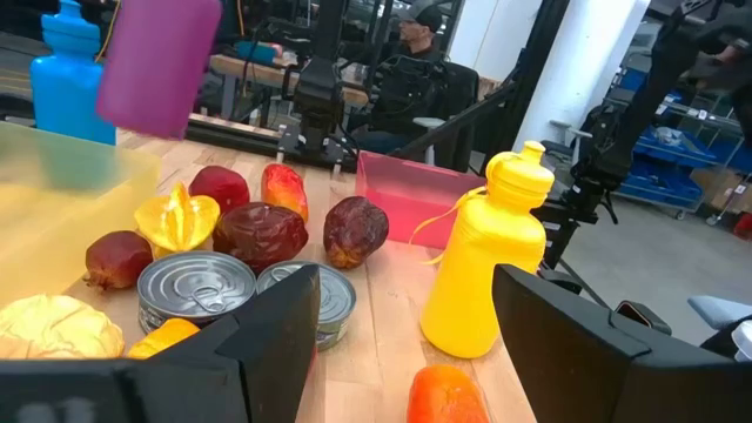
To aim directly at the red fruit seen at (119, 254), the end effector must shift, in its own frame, down.
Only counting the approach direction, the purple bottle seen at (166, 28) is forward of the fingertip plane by 0.243 m.
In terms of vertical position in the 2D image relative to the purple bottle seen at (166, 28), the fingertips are further down.
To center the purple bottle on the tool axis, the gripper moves 0.184 m left and 0.093 m up.
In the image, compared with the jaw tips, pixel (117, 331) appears lower.
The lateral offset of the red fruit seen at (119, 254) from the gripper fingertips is 0.217 m left.
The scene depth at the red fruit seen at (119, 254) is 0.300 m.
